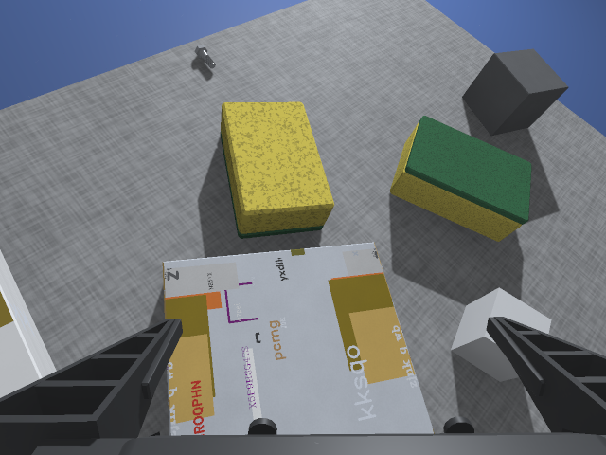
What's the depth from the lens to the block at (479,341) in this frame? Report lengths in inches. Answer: It's 9.1 inches away.
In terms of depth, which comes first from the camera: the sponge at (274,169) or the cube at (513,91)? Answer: That would be the sponge.
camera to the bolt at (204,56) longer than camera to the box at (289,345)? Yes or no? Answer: yes
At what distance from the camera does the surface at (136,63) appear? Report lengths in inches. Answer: 12.6 inches, roughly.
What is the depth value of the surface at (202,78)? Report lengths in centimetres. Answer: Looks like 32.7 centimetres.
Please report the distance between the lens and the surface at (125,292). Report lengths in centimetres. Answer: The surface at (125,292) sits about 22.9 centimetres away.
